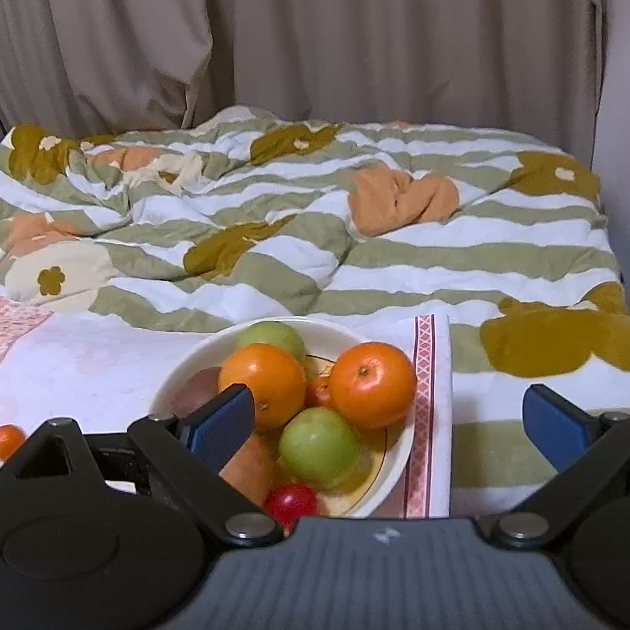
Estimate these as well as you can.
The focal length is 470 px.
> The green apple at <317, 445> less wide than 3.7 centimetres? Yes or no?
No
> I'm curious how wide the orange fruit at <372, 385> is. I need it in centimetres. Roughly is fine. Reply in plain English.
A gripper closing on the orange fruit at <372, 385> needs an opening of about 6 centimetres.
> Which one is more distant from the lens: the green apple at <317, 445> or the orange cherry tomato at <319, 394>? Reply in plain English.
Of the green apple at <317, 445> and the orange cherry tomato at <319, 394>, the more distant from the viewpoint is the orange cherry tomato.
